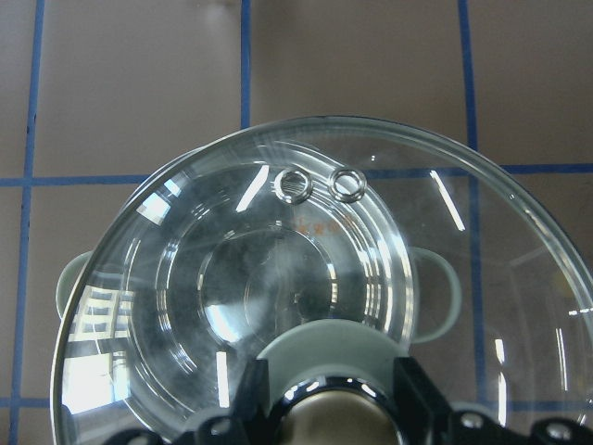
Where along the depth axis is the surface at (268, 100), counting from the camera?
0.453 m
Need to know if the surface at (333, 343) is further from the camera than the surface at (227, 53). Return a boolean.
false
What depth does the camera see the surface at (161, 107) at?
0.460 m
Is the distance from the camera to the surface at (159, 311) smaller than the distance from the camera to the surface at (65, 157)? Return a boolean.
true
